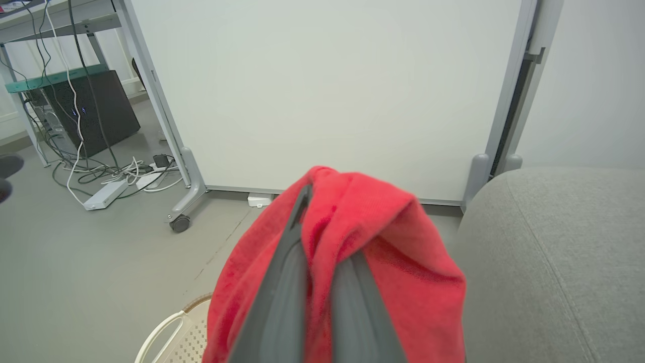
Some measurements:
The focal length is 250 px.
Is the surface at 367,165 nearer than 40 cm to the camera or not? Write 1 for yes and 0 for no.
0

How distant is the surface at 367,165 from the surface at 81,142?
approximately 1.788 m

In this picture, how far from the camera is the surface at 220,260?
approximately 0.734 m

